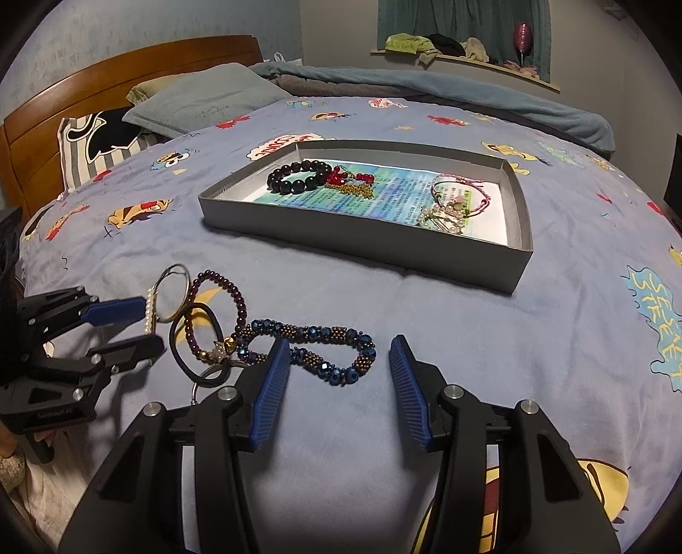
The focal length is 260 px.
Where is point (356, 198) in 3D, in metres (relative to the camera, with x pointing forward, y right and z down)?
(0.260, 0.019, -0.083)

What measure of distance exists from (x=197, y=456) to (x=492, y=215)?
0.877 ft

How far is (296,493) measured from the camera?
0.082 metres

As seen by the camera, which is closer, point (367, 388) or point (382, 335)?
point (367, 388)

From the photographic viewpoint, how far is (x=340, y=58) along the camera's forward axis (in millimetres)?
1726

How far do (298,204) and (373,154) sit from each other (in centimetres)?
13.5

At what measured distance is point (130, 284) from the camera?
184mm

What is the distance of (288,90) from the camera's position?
105.3cm

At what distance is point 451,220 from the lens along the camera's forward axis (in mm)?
213

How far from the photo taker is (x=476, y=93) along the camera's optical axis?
78.0cm

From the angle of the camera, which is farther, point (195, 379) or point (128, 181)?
point (128, 181)

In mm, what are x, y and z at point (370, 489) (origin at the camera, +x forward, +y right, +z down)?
(80, 13, 84)

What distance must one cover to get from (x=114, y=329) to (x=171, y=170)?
411mm

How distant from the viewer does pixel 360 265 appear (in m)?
0.178

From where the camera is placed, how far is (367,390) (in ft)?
0.367

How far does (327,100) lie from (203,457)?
110.9 centimetres

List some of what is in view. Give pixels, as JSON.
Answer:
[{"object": "blue bracelet", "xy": [315, 345]}]

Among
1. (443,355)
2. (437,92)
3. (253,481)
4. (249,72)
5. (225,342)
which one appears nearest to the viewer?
(253,481)
